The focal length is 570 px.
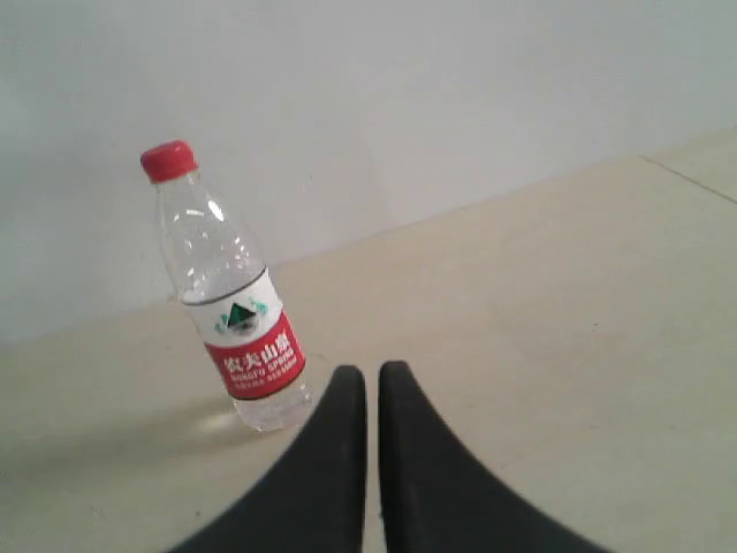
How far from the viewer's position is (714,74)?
2.361 feet

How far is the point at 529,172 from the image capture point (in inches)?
28.94

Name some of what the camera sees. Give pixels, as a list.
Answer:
- water bottle (229, 307)

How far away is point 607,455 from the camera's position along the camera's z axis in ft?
1.15

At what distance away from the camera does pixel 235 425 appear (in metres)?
0.46

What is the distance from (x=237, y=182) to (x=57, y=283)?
0.834 ft

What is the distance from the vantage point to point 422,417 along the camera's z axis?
9.4 cm

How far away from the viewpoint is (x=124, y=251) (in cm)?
69.2

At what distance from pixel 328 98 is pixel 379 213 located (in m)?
0.16

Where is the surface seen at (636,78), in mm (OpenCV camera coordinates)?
(331, -211, 705)

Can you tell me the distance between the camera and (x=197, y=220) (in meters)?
0.38

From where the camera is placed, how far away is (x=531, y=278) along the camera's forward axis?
21.77 inches

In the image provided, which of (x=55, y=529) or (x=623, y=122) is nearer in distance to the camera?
(x=55, y=529)

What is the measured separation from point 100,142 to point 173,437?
0.35 metres

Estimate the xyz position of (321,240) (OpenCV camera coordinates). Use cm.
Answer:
(-5.8, -1.3, 72.7)

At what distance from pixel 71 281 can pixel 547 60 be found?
0.63m

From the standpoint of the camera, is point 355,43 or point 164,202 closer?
point 164,202

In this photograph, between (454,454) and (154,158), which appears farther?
(154,158)
